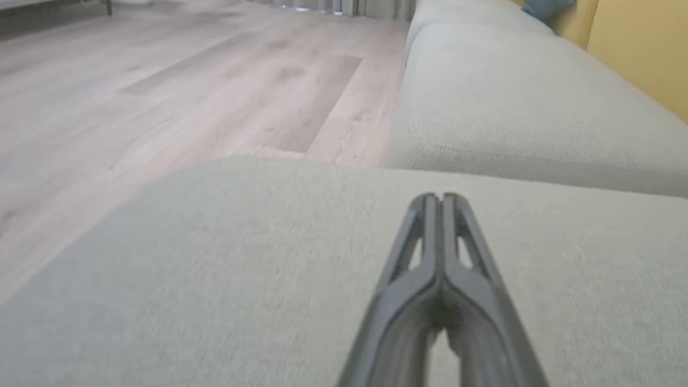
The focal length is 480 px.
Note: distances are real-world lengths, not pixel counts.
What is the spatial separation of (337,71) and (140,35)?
1045mm

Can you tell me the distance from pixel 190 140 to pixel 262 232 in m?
1.13

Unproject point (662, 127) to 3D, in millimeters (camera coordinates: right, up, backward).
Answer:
(545, 112, -726)

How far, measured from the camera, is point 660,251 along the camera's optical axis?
0.36 m

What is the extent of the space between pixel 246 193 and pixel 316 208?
0.237 ft

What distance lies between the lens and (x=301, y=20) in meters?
3.25

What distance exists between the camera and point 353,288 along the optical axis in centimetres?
33.3

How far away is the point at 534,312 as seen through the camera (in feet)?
1.00

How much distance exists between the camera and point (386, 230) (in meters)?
0.40

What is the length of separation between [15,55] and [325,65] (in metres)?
1.21

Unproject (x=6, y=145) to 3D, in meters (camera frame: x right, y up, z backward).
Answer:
(-0.868, 0.129, -1.386)

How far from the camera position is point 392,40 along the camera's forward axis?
2.93 m

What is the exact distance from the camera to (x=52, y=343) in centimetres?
31.0

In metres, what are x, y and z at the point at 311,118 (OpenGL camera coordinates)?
(-0.104, 0.254, -1.645)

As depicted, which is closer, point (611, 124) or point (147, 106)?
point (611, 124)

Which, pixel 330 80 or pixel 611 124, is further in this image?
pixel 330 80

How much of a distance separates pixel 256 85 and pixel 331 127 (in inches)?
19.02

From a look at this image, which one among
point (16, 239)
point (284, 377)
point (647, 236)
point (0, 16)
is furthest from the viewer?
point (0, 16)

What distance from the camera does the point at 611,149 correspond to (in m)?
0.65

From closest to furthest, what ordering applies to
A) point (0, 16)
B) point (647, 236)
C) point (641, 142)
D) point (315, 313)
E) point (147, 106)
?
point (315, 313), point (647, 236), point (641, 142), point (147, 106), point (0, 16)

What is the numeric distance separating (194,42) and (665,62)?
2.14 meters

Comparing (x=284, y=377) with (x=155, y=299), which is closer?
(x=284, y=377)

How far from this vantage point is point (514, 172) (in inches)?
25.87
